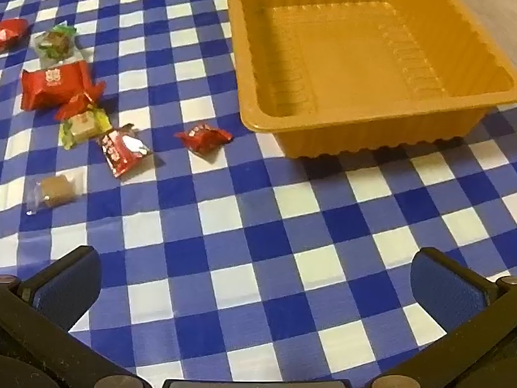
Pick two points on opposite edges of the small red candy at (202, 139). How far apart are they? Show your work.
Physical span ≈ 3.2 cm
Endpoints: (186, 147), (223, 130)
Span in pixels = √((223 - 186)² + (147 - 130)²) = 41 px
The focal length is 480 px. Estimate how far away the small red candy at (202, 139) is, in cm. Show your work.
Distance = focal length · physical span / span in pixels = 480 · 3.2 / 41 = 37.5 cm
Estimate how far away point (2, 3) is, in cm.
56.7
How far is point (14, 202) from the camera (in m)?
0.34
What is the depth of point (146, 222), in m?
0.32
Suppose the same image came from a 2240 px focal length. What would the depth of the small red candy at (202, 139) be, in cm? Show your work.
Distance = focal length · physical span / span in pixels = 2240 · 3.2 / 41 = 174.8 cm
